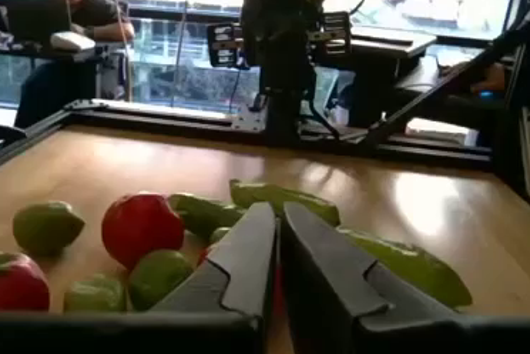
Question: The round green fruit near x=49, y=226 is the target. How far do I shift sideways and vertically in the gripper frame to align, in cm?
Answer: 17.7 cm to the left, 15.4 cm down.

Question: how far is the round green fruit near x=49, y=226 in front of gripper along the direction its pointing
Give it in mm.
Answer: 263 mm.

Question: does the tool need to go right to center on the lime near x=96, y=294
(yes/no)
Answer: No.

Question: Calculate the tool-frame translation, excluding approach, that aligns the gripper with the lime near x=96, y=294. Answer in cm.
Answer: 10.5 cm to the left, 14.8 cm down.

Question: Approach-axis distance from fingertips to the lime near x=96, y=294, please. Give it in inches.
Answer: 6.4 in.

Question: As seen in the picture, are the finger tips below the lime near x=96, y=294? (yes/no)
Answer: No.

